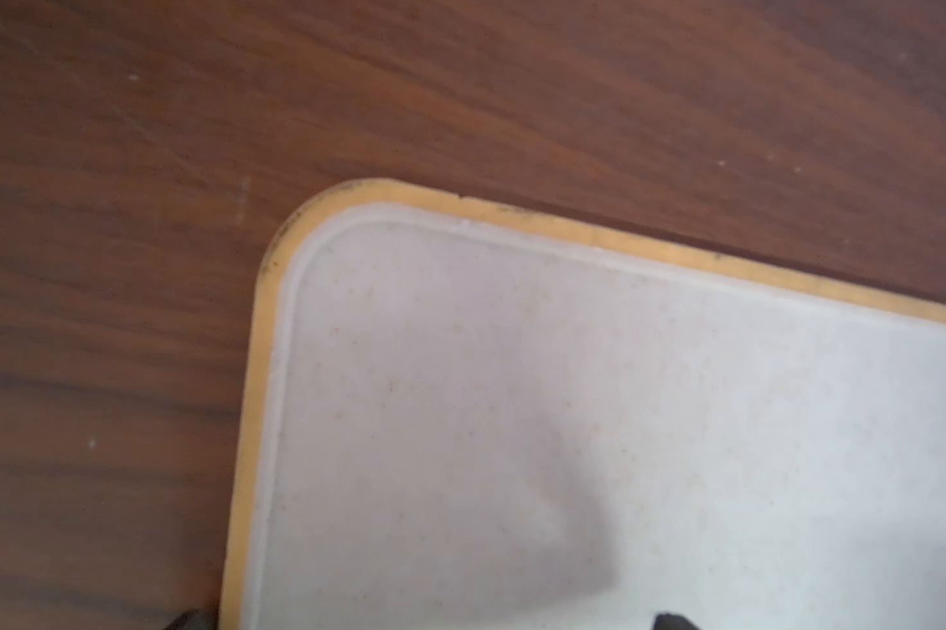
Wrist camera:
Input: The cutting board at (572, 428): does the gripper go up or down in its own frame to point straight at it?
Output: Up.
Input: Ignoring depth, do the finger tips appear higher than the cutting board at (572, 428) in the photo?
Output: No.
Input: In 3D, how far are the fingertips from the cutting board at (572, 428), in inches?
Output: 2.0in.
